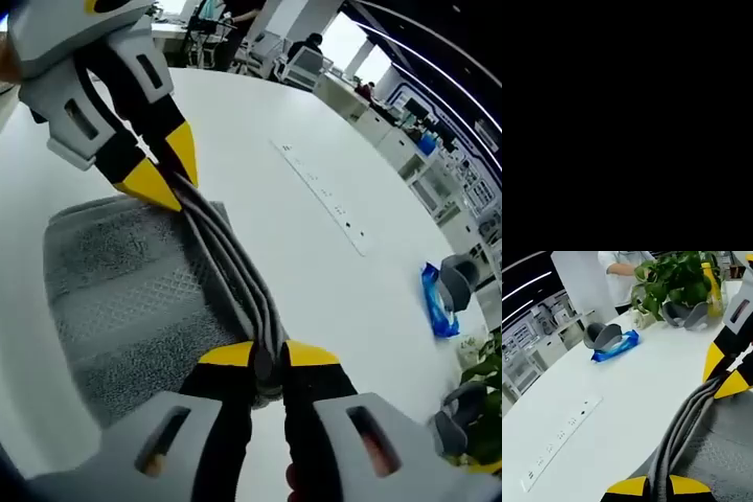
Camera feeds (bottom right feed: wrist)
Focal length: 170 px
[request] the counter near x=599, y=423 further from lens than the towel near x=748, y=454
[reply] yes
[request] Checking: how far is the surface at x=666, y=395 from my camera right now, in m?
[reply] about 0.299 metres
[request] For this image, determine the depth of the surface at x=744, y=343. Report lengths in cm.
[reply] about 12.9 centimetres
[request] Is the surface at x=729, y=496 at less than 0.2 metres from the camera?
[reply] yes
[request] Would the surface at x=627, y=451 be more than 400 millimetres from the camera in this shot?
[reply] no
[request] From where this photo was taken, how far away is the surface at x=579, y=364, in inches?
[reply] about 25.6 inches
